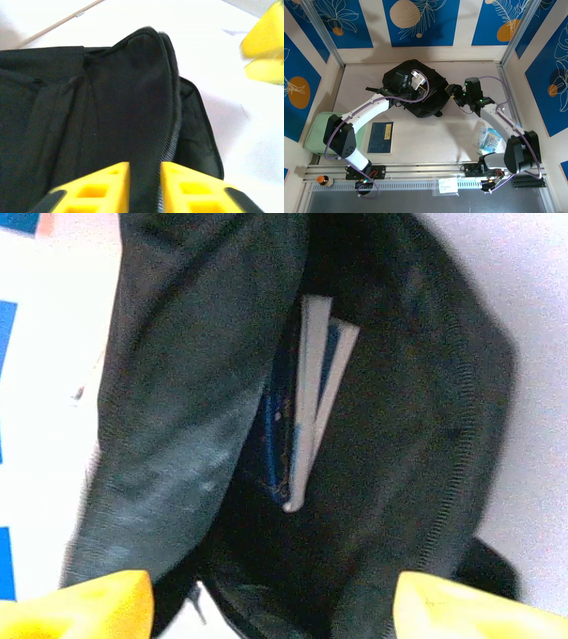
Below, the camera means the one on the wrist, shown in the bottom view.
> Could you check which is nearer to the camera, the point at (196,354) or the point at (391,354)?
the point at (196,354)
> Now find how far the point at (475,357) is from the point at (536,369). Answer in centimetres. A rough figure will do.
7 cm
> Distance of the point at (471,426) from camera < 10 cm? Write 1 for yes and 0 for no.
0
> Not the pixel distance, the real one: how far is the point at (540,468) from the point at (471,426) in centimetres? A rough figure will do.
7 cm
